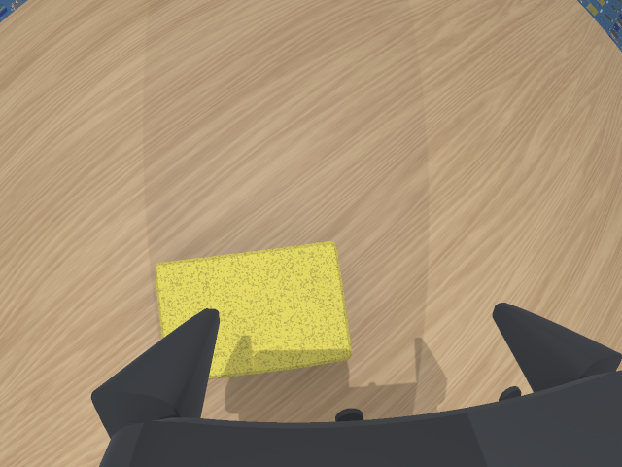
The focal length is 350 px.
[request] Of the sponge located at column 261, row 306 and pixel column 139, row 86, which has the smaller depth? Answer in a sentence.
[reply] The sponge located at column 261, row 306 sits closer.
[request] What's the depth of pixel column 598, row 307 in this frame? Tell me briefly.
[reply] Roughly 24.3 cm.
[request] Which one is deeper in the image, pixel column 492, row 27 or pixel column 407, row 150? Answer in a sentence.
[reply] I'd go with pixel column 492, row 27.
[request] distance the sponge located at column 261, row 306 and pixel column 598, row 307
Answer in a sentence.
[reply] It comes to 30.7 cm.
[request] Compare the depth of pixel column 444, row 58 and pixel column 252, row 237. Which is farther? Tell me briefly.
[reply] Pixel column 444, row 58, I'd say.
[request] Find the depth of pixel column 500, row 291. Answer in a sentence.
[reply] That's 23.2 cm.
